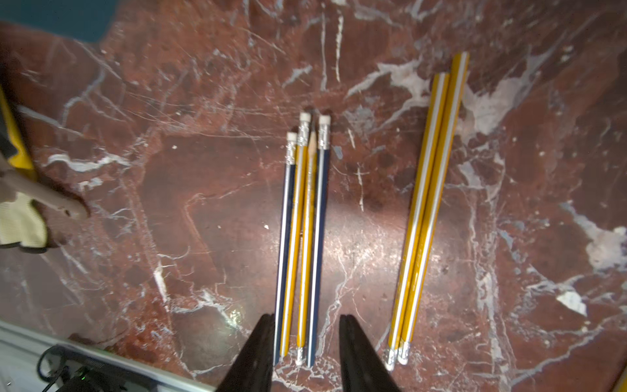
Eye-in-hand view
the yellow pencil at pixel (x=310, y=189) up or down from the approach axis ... Up.
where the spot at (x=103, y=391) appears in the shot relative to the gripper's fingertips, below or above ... Below.
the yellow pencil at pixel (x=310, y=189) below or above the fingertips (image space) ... Above.
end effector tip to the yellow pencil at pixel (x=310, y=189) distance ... 0.079 meters.
